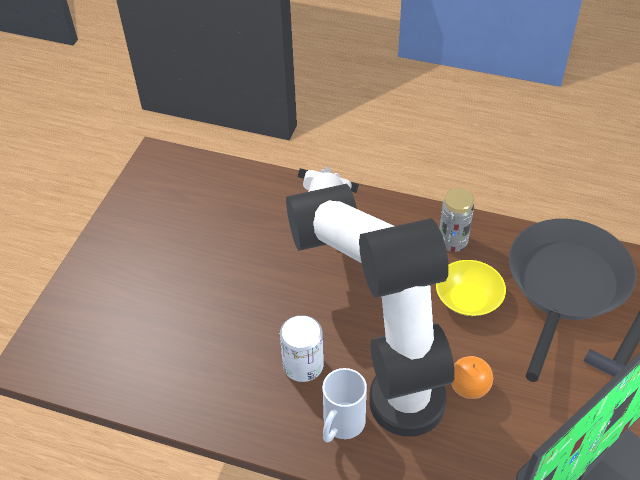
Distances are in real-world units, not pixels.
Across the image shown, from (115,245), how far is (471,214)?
722 millimetres

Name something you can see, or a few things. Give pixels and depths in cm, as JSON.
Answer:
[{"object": "jar", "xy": [456, 219], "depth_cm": 165.6}, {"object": "bowl", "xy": [472, 288], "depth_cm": 167.2}]

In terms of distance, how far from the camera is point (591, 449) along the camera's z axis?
4.024ft

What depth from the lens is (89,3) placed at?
378.0cm

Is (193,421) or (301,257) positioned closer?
(193,421)

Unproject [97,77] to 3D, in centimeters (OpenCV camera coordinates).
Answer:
(-89.1, -65.1, 345.1)

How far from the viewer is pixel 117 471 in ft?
7.736

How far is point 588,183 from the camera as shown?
301.7 centimetres

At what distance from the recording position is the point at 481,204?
2964 mm

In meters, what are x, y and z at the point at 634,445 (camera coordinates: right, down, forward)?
(0.528, 0.345, 1.447)

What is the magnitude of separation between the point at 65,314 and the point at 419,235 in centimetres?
75.5

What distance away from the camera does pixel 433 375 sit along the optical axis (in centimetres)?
137.1

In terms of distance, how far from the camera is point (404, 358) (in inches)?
53.64

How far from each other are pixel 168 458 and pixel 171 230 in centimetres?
86.4

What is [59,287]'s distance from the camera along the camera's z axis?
1.701m

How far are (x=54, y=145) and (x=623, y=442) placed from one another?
2.405 m

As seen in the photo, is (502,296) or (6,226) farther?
(6,226)

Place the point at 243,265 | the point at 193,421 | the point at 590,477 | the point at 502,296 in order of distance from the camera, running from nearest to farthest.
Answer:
the point at 590,477 < the point at 193,421 < the point at 502,296 < the point at 243,265
